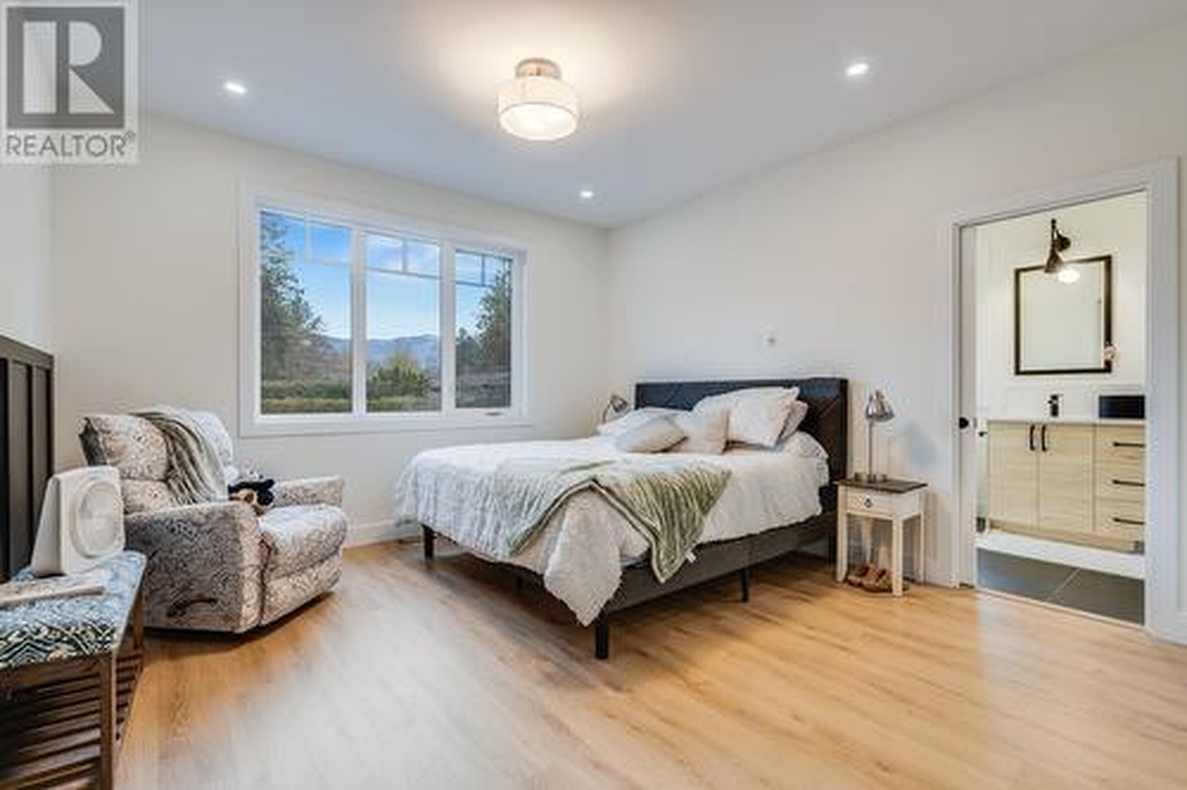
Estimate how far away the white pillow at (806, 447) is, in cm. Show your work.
Edges: (781, 443), (828, 455)
True size ≈ 31.4 cm
Size in the image = √((828 − 781)² + (455 − 443)²) = 49 px
Focal length ≈ 540 px
Distance = focal length × true size ÷ size in the image = 540 × 31.4 ÷ 49 = 346.0 cm
